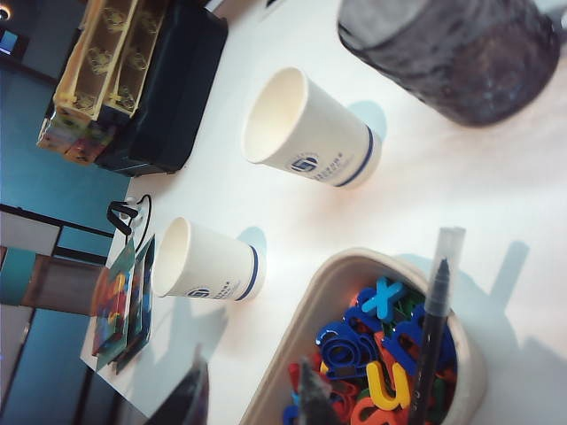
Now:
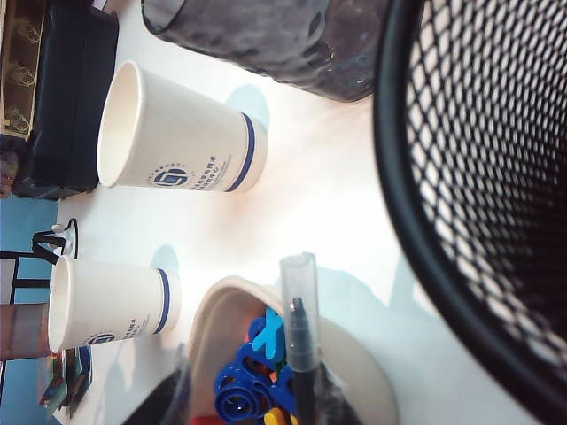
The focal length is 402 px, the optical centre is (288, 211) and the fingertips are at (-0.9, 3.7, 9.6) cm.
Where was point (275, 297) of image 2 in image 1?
[405, 265]
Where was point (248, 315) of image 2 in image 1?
[354, 287]
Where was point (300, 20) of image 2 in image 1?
[467, 57]
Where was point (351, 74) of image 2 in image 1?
[487, 105]
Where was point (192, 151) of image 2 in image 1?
[328, 146]
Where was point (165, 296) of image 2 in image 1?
[254, 268]
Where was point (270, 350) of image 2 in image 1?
[382, 311]
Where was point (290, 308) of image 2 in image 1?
[437, 265]
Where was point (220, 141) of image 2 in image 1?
[348, 142]
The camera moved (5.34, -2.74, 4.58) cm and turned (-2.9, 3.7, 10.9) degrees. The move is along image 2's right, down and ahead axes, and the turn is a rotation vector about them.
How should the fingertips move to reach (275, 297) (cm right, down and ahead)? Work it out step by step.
In image 1: (405, 265)
Lens distortion: small
Corrected for the turn = (405, 265) rotated by (2.9, -3.7, -10.9) degrees = (383, 224)
Parallax in x = 383 − 275 = 108 px
Pixels from centre = 383 − 288 = 95 px
Depth = (focal length × move right − pixels from centre × move ahead) / parallax = (402 × 5.34 − 95 × 4.58) / 108 = (2146.68 − 435.1) / 108 = 1711.58 / 108 = 15.8 cm
Right of the camera = (x − centre x) × depth / focal length = (275 − 288) × 15.8 / 402 = -0.5 cm
Down from the camera = (y − centre y) × depth / focal length = (297 − 211) × 15.8 / 402 = 3.4 cm
From the fingertips = (right, down, depth) − fingertips = (-0.5, 3.4, 15.8) − (-0.9, 3.7, 9.6) = (0.4, -0.3, 6.2) cm
Between the fingers? no
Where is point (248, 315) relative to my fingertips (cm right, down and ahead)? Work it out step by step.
In image 1: (354, 287)
Lens distortion: small
Corrected for the turn = (354, 287) rotated by (2.9, -3.7, -10.9) degrees = (338, 254)
Parallax in x = 338 − 248 = 90 px
Pixels from centre = 338 − 288 = 50 px
Depth = (focal length × move right − pixels from centre × move ahead) / parallax = (402 × 5.34 − 50 × 4.58) / 90 = (2146.68 − 229) / 90 = 1917.68 / 90 = 21.3 cm
Right of the camera = (x − centre x) × depth / focal length = (248 − 288) × 21.3 / 402 = -2.1 cm
Down from the camera = (y − centre y) × depth / focal length = (315 − 211) × 21.3 / 402 = 5.5 cm
From the fingertips = (right, down, depth) − fingertips = (-2.1, 5.5, 21.3) − (-0.9, 3.7, 9.6) = (-1.2, 1.8, 11.7) cm
Between the fingers? no
